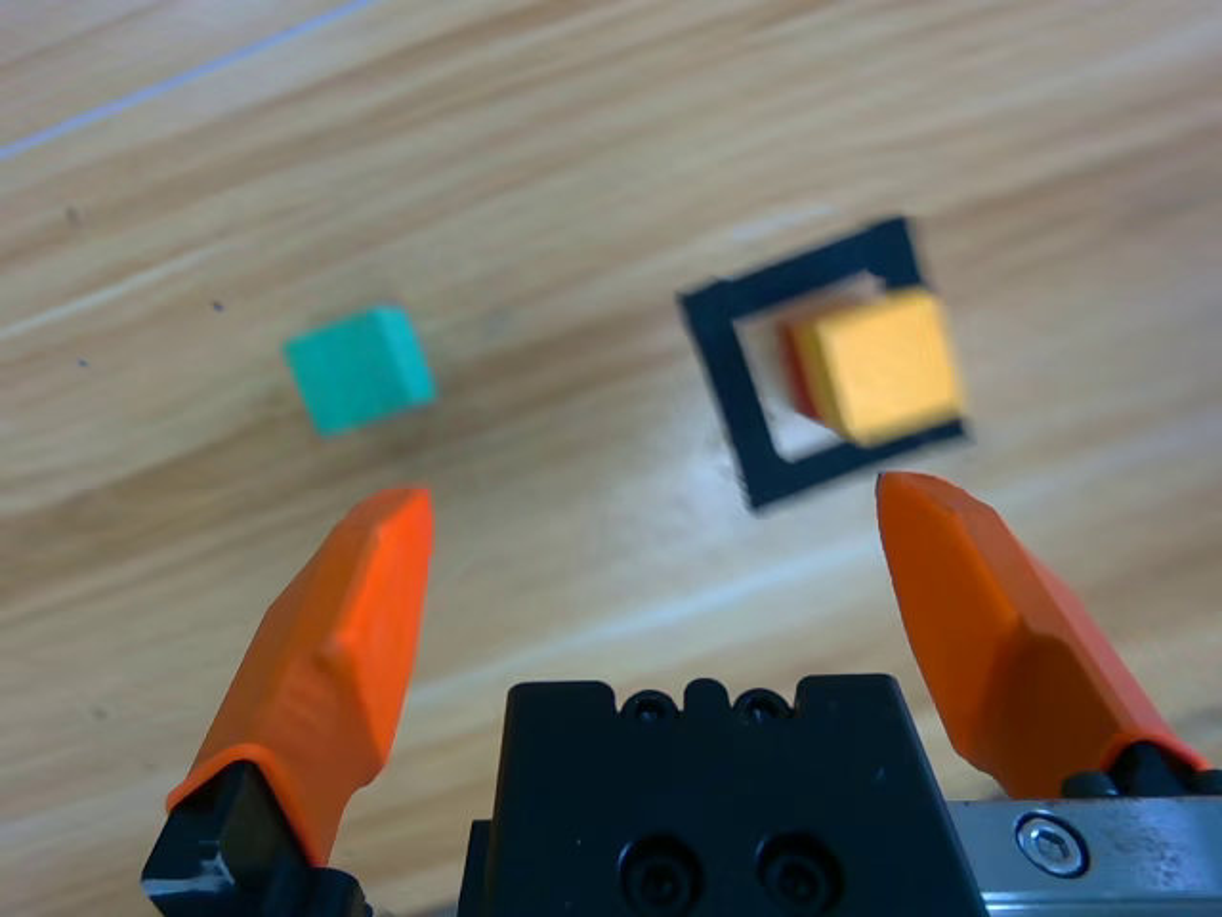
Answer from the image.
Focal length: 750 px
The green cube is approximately 51 mm in width.
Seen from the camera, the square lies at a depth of 325 mm.
